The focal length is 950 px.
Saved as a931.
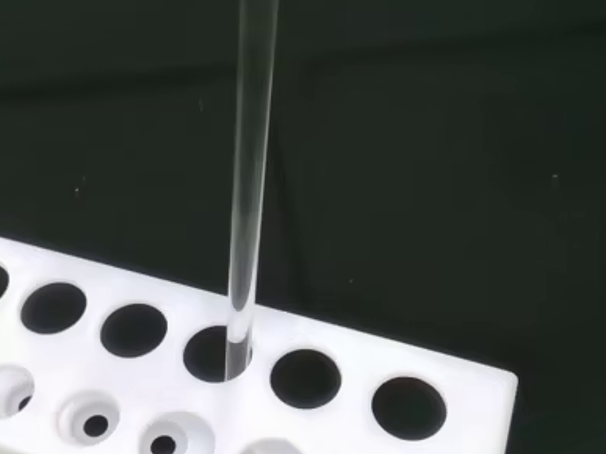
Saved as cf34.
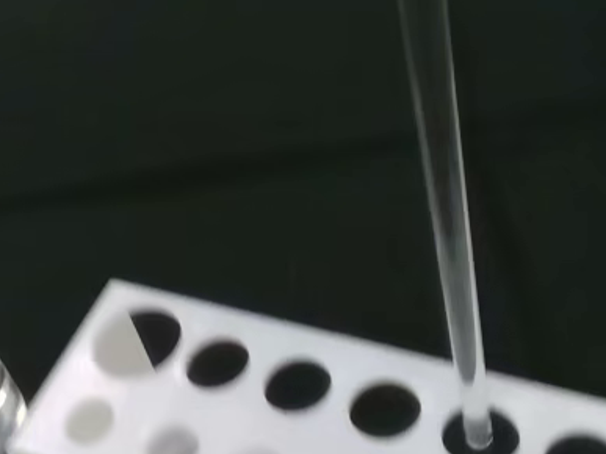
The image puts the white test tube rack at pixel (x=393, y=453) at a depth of 28.3 cm.
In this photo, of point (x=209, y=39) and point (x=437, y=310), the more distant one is point (x=209, y=39).
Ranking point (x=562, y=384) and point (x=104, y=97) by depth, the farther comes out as point (x=104, y=97).
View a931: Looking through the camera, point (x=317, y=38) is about 52.8 cm away.
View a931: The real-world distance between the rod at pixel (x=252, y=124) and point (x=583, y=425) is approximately 22.3 cm.
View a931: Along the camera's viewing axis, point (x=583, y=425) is 38.2 cm out.
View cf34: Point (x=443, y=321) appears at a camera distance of 42.1 cm.
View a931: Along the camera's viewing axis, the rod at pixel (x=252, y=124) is 22.2 cm out.
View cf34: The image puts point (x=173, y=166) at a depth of 51.7 cm.
